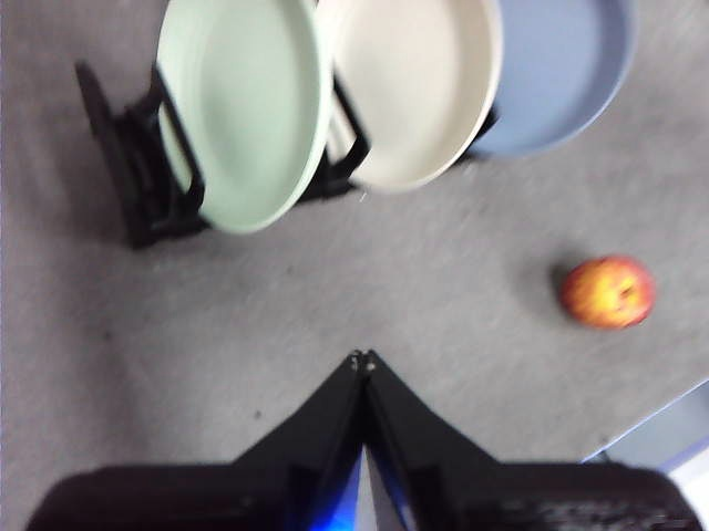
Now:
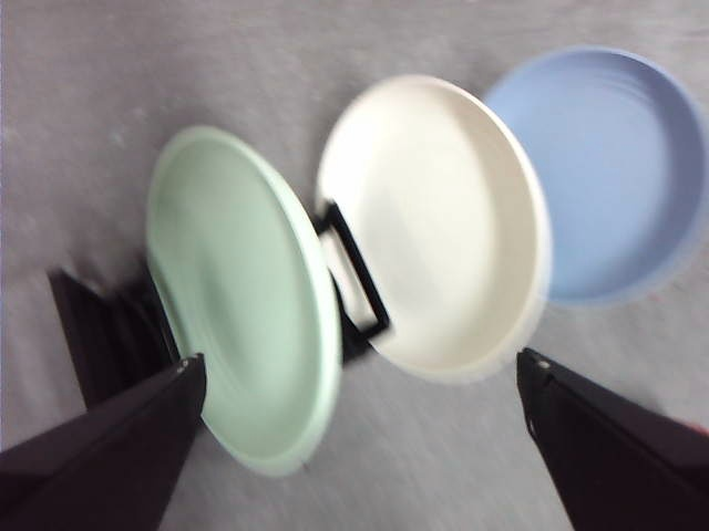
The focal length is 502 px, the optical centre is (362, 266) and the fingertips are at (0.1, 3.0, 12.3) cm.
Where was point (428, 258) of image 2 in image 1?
[402, 91]
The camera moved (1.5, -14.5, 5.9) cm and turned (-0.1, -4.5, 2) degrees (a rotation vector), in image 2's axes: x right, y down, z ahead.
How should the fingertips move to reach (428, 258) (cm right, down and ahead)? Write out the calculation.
Match in image 1: (402, 91)
Lens distortion: small
Corrected for the turn = (402, 91) rotated by (0.1, 4.5, -2) degrees = (436, 86)
Disparity in y = 86 − 258 = -172 px
Pixels from centre = 86 − 266 = -180 px
Depth = (focal length × move down − pixels from centre × move ahead) / disparity = (502 × (-14.5) − (-180) × 5.9) / (-172) = (-7279 − (-1062)) / (-172) = -6217 / (-172) = 36.1 cm
Right of the camera = (x − centre x) × depth / focal length = (428 − 362) × 36.1 / 502 = 4.7 cm
Down from the camera = (y − centre y) × depth / focal length = (258 − 266) × 36.1 / 502 = -0.6 cm
From the fingertips = (right, down, depth) − fingertips = (4.7, -0.6, 36.1) − (0.1, 3.0, 12.3) = (4.6, -3.6, 23.8) cm
Would the fingertips close on that exact spot? no
